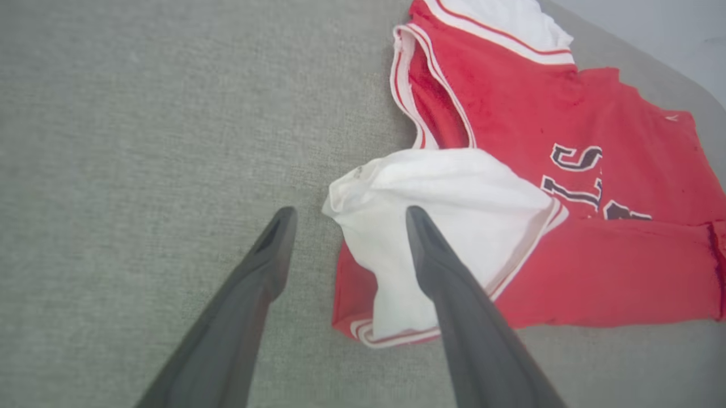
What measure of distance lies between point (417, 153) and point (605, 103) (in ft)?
0.78

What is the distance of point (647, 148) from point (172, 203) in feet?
1.33

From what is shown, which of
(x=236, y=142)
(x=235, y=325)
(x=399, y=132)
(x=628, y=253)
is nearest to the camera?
(x=235, y=325)

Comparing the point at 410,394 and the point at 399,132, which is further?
the point at 399,132

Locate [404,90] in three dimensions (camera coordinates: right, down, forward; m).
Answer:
(0.031, -0.074, 0.197)

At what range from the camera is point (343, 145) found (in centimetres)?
17.9

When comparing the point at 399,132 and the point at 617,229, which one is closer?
the point at 399,132

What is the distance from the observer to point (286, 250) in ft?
0.29

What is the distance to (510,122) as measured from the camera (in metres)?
0.22

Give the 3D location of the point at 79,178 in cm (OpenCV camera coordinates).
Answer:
(-13.9, -0.8, 13.2)

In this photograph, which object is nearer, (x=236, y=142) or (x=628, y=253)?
(x=236, y=142)

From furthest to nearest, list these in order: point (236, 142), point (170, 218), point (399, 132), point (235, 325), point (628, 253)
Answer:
point (628, 253) → point (399, 132) → point (236, 142) → point (170, 218) → point (235, 325)

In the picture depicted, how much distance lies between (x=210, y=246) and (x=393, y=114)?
142mm

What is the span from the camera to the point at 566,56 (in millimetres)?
256

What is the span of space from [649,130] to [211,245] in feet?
1.33

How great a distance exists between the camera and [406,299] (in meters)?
0.13

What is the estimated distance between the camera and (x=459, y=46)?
0.751ft

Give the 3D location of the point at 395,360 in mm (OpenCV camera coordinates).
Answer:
(20, 95, 157)

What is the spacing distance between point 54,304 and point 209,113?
117 millimetres

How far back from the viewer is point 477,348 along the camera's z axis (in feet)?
0.19

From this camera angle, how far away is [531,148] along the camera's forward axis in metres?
0.22

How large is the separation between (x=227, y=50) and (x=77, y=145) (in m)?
0.10

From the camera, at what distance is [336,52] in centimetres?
20.0
